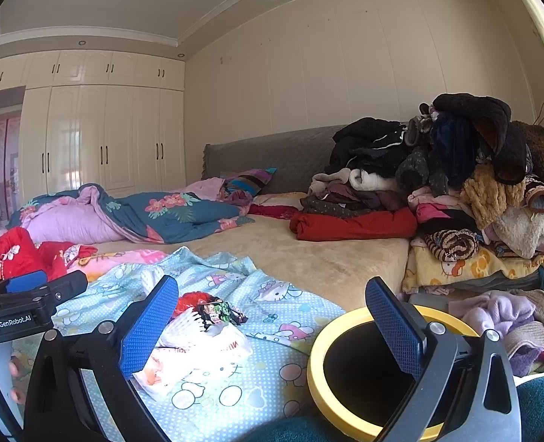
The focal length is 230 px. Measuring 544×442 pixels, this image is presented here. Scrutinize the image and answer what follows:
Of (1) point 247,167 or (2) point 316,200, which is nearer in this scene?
(2) point 316,200

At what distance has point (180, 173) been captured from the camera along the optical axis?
10.187 feet

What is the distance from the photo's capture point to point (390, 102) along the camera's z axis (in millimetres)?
1388

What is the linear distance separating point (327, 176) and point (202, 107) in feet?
7.887

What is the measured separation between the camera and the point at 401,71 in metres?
1.253

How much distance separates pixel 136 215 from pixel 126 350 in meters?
1.159

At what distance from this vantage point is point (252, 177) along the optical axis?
1.825 meters

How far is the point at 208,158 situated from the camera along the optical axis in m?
2.449

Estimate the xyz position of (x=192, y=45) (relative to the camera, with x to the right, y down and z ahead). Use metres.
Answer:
(-1.101, -2.409, 2.339)

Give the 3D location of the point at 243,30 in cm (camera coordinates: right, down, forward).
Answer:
(-34.5, -224.4, 201.9)

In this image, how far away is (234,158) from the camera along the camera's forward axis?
7.144 ft

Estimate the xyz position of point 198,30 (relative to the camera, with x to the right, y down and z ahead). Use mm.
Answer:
(-923, -2370, 2019)

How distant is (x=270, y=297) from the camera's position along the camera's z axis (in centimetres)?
46.3

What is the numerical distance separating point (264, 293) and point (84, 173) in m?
2.767

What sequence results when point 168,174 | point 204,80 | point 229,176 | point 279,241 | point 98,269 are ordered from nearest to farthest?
point 98,269, point 279,241, point 229,176, point 204,80, point 168,174

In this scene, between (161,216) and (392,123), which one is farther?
(392,123)

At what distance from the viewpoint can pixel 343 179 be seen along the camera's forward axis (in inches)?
40.33

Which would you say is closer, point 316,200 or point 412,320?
point 412,320

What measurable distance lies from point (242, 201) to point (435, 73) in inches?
67.46

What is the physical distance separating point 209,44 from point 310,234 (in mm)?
3066

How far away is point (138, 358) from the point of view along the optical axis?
0.229 ft

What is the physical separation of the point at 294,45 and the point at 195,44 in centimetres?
158.2

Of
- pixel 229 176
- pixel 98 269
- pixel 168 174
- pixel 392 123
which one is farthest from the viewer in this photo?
pixel 168 174
